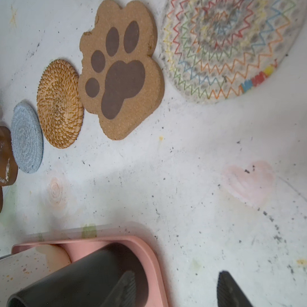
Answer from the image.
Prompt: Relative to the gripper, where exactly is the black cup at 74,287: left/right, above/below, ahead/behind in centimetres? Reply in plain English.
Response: 8.4 centimeters left, 6.5 centimeters down and 4.2 centimeters forward to reach the black cup at 74,287.

